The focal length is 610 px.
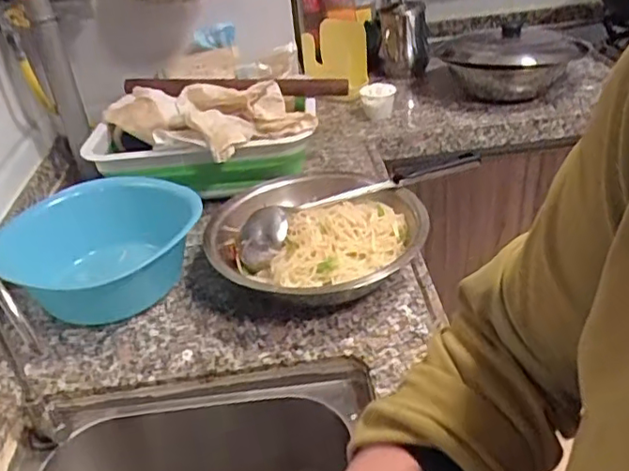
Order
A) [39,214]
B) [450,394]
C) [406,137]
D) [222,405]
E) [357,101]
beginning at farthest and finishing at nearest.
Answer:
1. [357,101]
2. [406,137]
3. [39,214]
4. [222,405]
5. [450,394]

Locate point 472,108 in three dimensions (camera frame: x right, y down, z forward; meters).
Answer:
(0.326, -0.262, 1.253)

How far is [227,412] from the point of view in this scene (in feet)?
2.263

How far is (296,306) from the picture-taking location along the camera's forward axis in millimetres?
743

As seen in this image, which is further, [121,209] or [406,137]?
[406,137]

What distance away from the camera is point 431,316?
710 mm

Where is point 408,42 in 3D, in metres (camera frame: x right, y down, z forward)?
(0.224, -0.459, 1.446)

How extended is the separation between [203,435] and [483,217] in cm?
78.6

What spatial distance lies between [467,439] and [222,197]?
0.720m

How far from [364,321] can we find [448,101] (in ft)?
2.366

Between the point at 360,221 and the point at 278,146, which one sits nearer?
the point at 360,221

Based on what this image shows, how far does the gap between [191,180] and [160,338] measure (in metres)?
0.291

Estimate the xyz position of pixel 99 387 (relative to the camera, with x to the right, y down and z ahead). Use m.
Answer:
(-0.241, 0.171, 0.681)

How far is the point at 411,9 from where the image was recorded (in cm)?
147.6

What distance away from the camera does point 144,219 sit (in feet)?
2.894

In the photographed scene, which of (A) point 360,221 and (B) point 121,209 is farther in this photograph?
(B) point 121,209

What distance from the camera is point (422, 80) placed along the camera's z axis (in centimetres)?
150.6

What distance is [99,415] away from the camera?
685mm

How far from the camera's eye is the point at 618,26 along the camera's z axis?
150.1 cm

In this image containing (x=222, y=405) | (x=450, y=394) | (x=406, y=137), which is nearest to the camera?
(x=450, y=394)

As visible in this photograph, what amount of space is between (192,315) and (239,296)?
0.225 ft

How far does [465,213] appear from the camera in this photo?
1.248 m

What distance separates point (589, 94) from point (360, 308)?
838 mm
